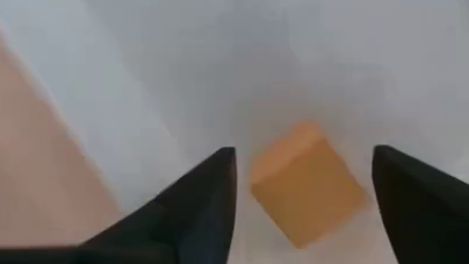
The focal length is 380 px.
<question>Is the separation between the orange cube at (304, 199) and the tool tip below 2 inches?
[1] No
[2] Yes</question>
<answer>2</answer>
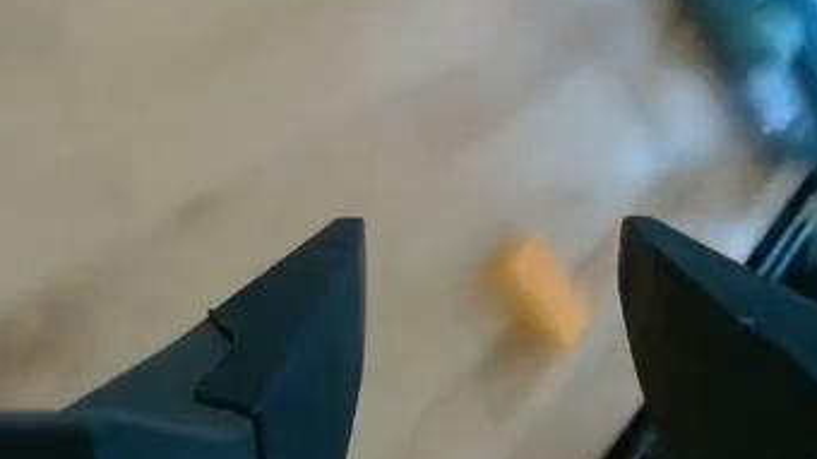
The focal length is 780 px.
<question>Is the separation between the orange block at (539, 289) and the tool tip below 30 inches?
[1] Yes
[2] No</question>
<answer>1</answer>
